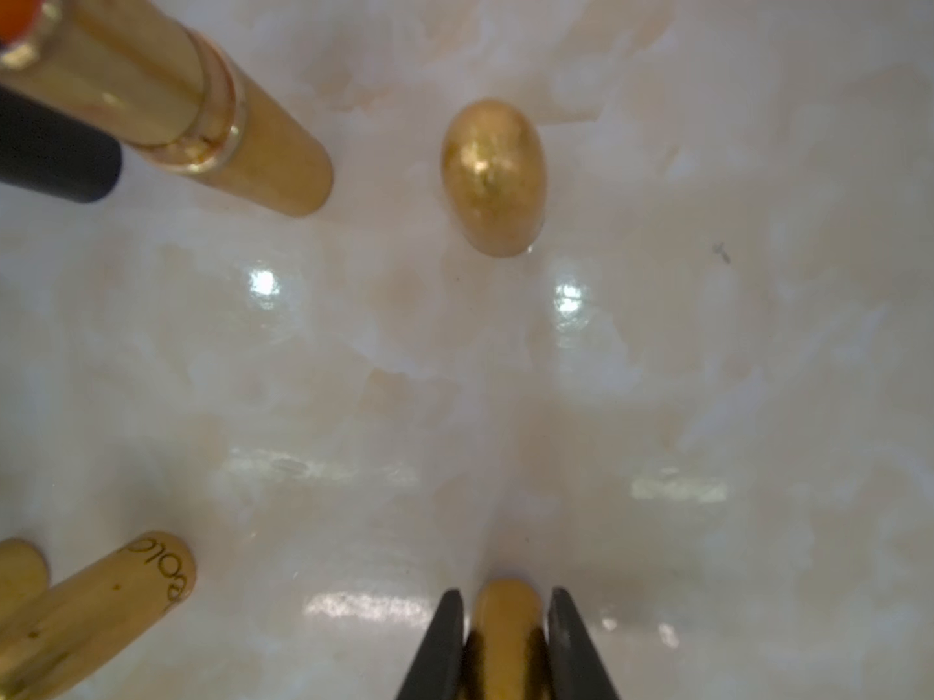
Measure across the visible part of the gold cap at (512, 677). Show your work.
Actual size: about 1.5 cm
Edges: (465, 677), (548, 677)
Size in the image = 548 - 465 = 83 px
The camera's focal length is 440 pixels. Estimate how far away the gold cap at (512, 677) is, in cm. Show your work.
Distance from the camera = focal length * actual size / size in the image = 440 * 1.5 / 83 = 8.0 cm
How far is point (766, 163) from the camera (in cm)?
9.5
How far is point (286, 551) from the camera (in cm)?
10.8
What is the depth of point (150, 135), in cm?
6.3
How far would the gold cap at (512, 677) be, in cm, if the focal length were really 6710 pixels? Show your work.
Distance from the camera = focal length * actual size / size in the image = 6710 * 1.5 / 83 = 121.3 cm
